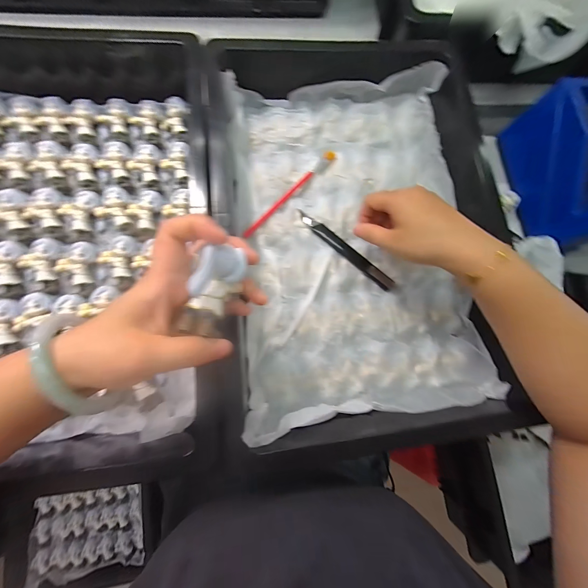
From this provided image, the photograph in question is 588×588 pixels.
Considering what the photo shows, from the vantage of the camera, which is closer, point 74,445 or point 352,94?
point 74,445

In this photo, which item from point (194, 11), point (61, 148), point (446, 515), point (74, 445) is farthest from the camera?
point (446, 515)

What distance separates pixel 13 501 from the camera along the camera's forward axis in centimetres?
61.7

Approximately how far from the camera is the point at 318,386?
28.8cm

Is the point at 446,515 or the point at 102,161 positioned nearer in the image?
the point at 102,161

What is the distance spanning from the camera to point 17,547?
1.986 feet

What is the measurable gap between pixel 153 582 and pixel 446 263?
32.4cm

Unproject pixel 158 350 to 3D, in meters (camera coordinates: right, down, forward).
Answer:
(-0.071, 0.030, 0.134)

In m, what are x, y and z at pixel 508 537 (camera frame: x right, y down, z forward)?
(0.350, 0.396, 0.417)

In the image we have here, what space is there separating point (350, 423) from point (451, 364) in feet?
0.468

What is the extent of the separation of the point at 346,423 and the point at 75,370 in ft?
0.769

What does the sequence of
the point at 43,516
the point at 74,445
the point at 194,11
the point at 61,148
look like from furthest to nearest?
the point at 43,516 → the point at 194,11 → the point at 61,148 → the point at 74,445

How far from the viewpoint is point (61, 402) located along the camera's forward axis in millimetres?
141

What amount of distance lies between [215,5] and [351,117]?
27.5cm

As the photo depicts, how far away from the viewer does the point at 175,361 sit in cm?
13.7

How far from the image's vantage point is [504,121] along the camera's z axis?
1.374ft

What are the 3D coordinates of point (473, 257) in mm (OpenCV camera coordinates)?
(146, -29, 209)

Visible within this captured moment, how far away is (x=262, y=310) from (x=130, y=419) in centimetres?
18.5

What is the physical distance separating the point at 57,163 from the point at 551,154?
619 mm

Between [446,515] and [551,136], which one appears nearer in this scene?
[551,136]

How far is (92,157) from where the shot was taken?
0.314 meters

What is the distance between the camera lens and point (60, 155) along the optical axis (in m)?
0.310

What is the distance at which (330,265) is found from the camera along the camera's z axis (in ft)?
1.023
